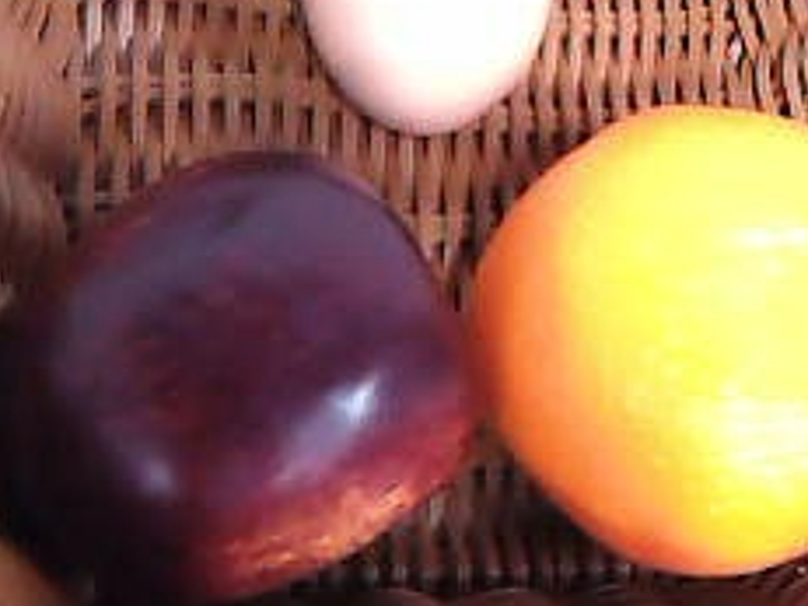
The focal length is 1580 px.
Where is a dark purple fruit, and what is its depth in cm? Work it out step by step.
Position in the image: (236, 390)
Endpoints: (8, 491), (434, 278)
Size in pixels = √((434 − 8)² + (491 − 278)²) = 476 px
Actual size ≈ 6.5 cm
Distance = focal length × actual size ÷ size in pixels = 1580 × 6.5 ÷ 476 = 21.6 cm
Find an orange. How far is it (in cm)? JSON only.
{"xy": [711, 303], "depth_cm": 23.8}
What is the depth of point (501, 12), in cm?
27.0
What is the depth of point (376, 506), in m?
0.223
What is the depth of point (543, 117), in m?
0.308
